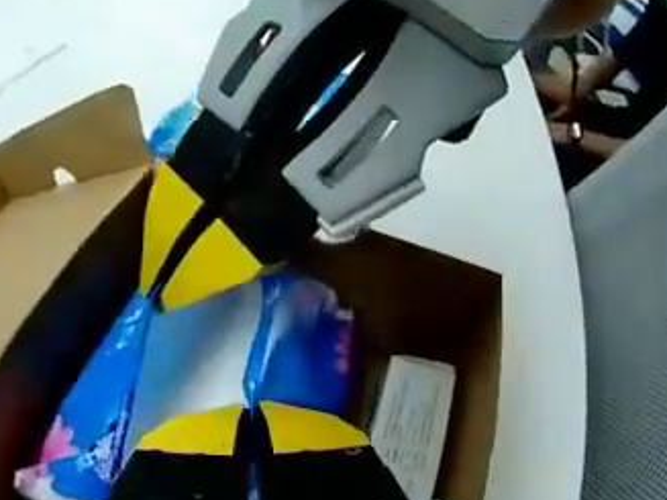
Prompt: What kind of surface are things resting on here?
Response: A white tabletop

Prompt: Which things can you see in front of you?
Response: I can see an open cardboard box holding a blue package and a small white box, grippers with yellow tips, a white table, and part of a person in the background.

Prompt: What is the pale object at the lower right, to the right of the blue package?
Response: A small white box

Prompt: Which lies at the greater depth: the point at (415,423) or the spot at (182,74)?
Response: spot at (182,74)

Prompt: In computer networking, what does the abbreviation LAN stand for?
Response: Local area network

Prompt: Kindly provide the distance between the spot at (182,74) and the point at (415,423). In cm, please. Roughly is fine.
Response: 37

